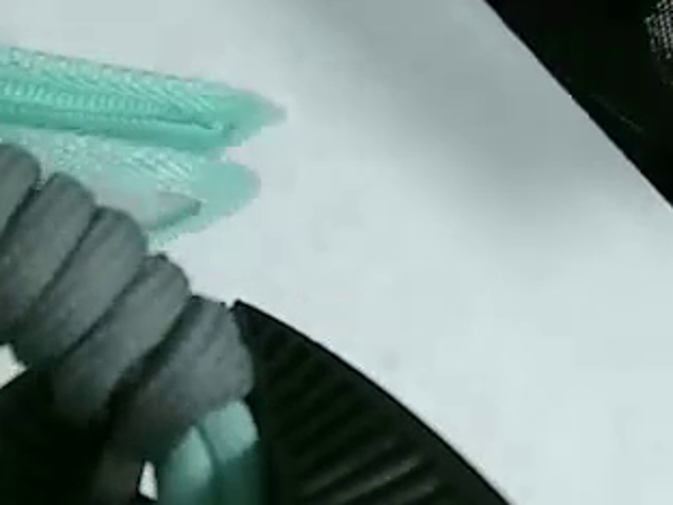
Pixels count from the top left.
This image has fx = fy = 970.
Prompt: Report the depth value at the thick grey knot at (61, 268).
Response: Depth: 9.5 cm.

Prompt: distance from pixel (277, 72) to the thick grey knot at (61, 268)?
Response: Close to 35.6 cm.

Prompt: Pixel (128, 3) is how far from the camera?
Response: Close to 41.3 cm.

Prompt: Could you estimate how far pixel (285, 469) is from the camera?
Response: About 9.9 cm.

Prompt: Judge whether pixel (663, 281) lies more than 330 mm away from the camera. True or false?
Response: true

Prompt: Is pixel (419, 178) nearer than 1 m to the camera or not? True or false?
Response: true

